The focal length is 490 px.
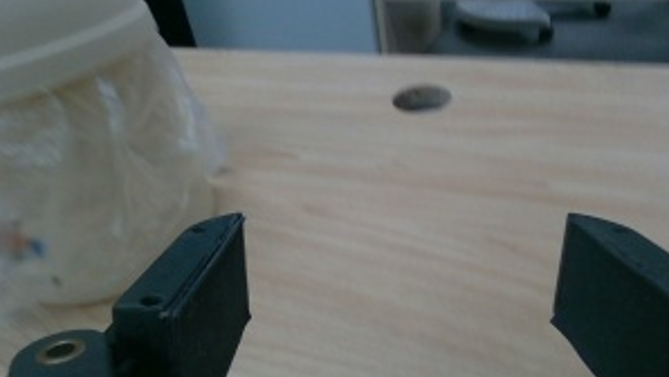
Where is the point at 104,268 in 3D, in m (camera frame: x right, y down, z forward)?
(-0.122, 0.043, 0.264)

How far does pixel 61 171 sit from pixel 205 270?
0.180m

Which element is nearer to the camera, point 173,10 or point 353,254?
point 353,254

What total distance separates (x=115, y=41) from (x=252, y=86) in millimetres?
263

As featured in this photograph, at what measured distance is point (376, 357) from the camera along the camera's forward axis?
0.705 feet

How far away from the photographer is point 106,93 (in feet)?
0.745

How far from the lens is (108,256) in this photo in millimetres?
262

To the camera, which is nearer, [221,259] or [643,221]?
[221,259]

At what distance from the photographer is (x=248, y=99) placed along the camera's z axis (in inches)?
18.27

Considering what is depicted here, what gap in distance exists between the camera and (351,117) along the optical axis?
40.1cm

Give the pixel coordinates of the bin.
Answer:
(10, 34)

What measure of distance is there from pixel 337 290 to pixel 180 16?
159.4cm

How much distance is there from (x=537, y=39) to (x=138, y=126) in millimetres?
1906

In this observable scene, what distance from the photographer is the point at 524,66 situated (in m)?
0.425

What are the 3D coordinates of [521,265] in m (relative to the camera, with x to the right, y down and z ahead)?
(0.096, 0.040, 0.243)

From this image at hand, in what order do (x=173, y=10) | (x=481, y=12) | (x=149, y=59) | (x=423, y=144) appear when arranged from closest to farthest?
(x=149, y=59)
(x=423, y=144)
(x=173, y=10)
(x=481, y=12)

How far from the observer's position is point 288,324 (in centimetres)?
24.0

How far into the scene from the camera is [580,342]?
8.8 cm
